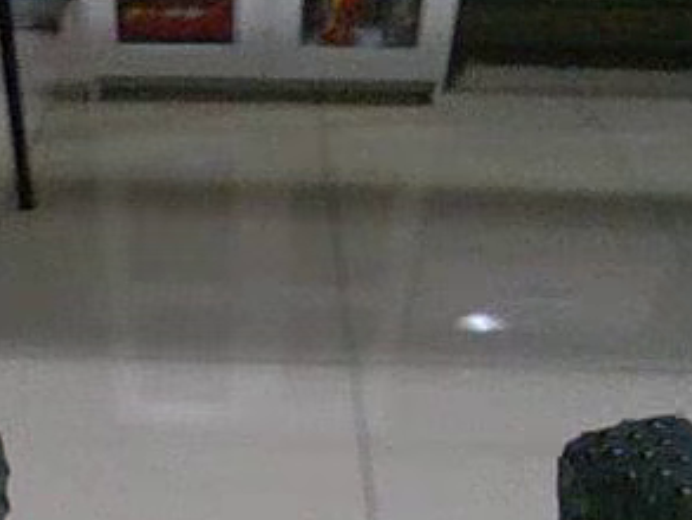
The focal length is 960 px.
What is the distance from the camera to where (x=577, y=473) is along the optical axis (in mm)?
99

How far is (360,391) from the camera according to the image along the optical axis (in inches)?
47.47

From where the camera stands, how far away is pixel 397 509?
1047mm

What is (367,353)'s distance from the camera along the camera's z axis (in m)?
1.271
